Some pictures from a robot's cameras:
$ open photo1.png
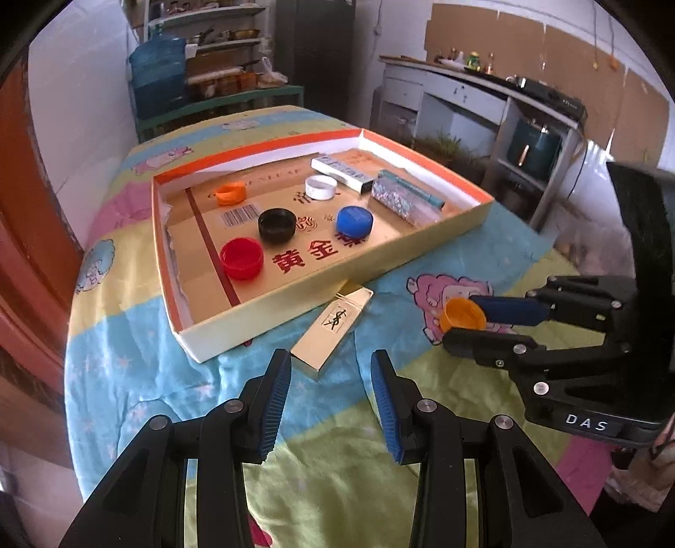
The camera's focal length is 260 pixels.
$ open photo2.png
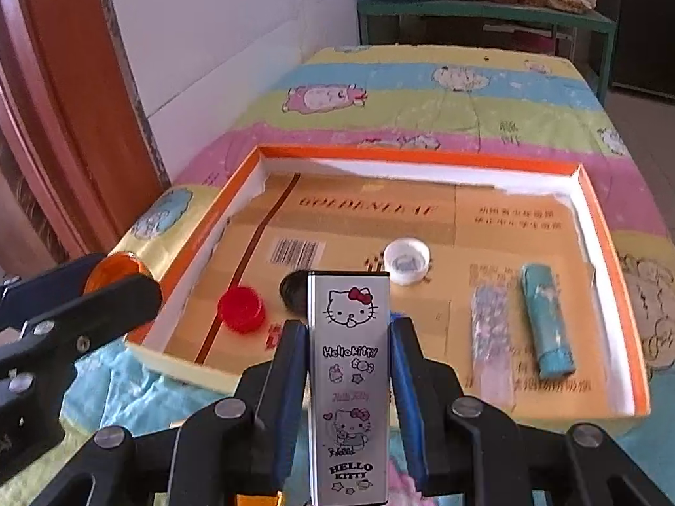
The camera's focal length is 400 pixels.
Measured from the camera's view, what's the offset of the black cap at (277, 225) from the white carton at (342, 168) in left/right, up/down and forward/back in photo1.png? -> Left 5.3 cm / down 8.2 cm / back 6.8 cm
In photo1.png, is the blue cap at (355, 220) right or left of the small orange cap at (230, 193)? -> Right
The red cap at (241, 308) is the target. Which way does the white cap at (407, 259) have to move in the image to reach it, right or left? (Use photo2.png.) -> Left
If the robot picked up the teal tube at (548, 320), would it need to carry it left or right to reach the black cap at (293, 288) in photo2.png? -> Left
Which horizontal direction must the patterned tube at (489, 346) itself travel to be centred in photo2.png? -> Left
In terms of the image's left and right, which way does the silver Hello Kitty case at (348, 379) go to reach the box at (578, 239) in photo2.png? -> Right
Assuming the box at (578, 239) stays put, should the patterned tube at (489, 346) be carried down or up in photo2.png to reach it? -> Up
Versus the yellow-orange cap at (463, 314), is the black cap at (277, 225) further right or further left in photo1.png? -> Left
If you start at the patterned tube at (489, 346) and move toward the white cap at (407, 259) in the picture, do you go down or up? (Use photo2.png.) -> Up
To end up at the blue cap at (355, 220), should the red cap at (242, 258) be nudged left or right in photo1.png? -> Right
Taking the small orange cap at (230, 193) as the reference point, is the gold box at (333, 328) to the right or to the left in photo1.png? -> Right
